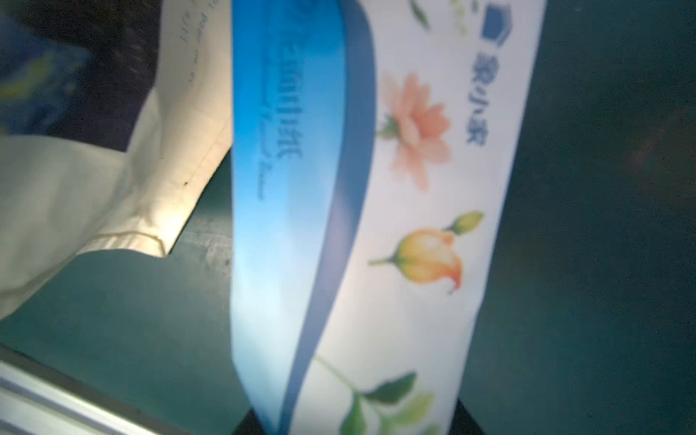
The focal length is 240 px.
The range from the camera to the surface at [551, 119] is 0.175 m.
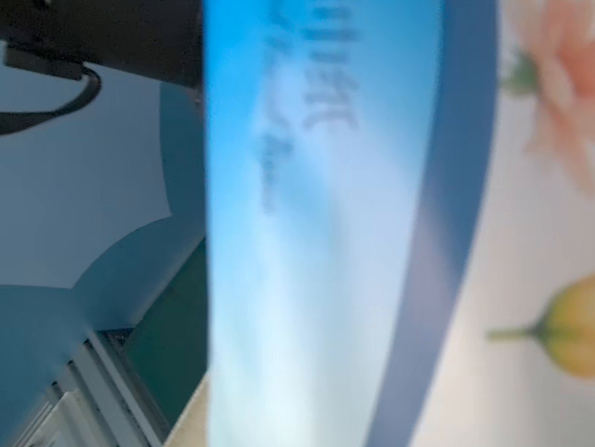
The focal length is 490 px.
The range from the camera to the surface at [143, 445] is 0.593 m.
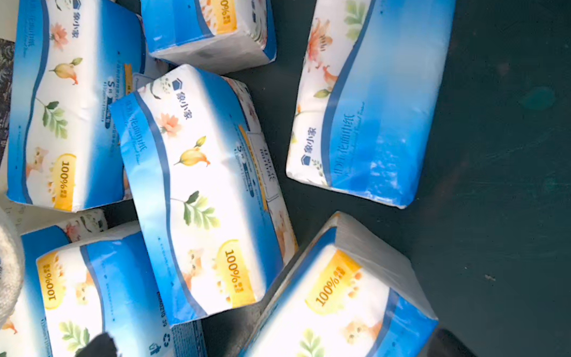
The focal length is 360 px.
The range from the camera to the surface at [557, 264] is 0.254 m.
